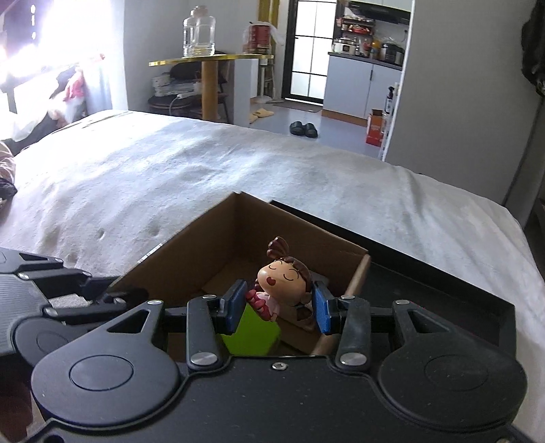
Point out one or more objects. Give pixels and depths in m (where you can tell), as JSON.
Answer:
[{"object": "open box", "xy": [191, 262], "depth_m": 0.220}, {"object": "small girl figurine", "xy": [283, 283], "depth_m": 0.120}, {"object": "black tray", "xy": [443, 273], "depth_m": 0.258}, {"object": "gold side table", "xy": [208, 65]}]

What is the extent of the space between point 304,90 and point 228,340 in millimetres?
3170

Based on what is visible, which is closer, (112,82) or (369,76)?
(112,82)

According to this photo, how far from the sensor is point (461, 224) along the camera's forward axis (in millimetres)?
405

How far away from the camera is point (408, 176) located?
0.54m

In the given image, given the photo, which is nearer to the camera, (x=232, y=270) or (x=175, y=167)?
(x=232, y=270)

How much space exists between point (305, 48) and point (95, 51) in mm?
2322

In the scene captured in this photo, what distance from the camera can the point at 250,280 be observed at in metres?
0.26

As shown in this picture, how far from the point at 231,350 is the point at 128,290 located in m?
0.09

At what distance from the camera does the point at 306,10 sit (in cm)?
216.3

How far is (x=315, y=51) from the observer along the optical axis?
2.44 m

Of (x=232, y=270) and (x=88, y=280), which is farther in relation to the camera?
(x=232, y=270)

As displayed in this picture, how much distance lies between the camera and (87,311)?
0.10 meters

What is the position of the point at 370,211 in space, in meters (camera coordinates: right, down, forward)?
(0.159, -0.022, 0.424)

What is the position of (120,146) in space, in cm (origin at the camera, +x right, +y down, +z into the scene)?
(-45.3, -22.0, 59.3)

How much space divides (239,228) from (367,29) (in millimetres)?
2847

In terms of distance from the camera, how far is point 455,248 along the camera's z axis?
350 mm

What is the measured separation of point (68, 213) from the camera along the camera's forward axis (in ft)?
1.13
